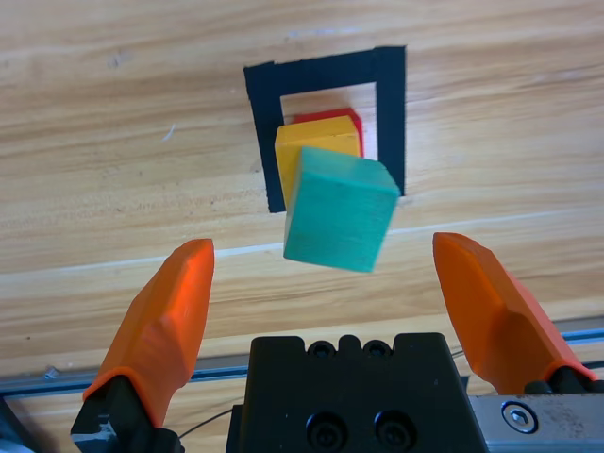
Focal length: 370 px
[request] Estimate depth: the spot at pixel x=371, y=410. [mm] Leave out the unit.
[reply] 64
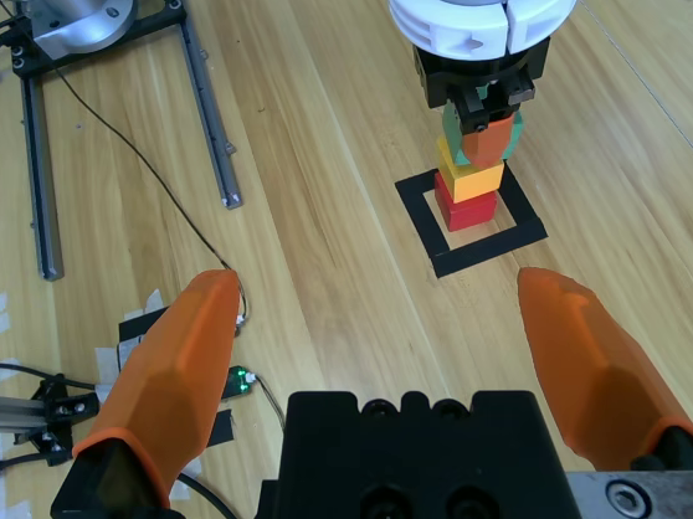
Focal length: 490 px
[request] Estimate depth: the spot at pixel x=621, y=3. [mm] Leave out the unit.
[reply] 486
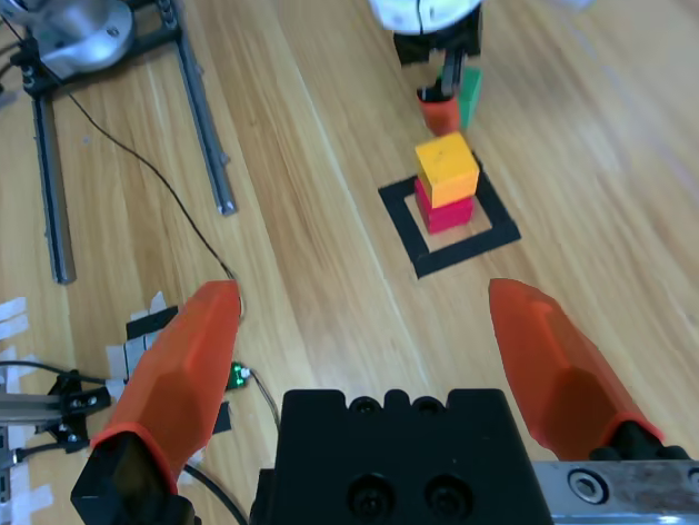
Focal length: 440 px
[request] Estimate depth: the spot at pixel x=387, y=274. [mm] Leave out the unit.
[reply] 406
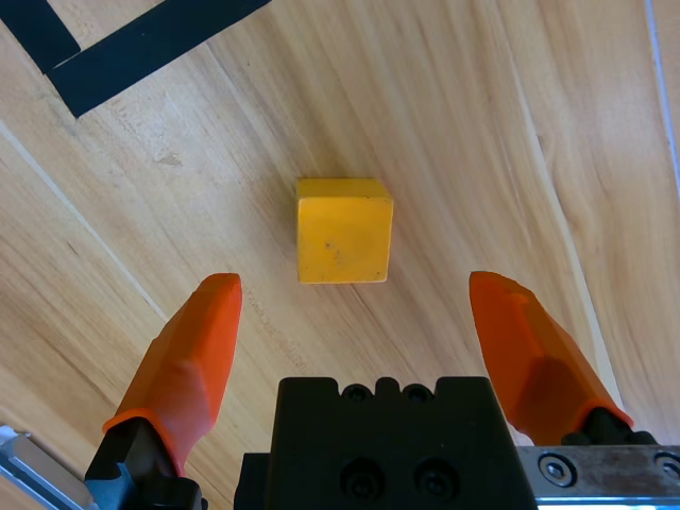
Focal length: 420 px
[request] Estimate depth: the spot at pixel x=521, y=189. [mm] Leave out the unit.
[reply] 222
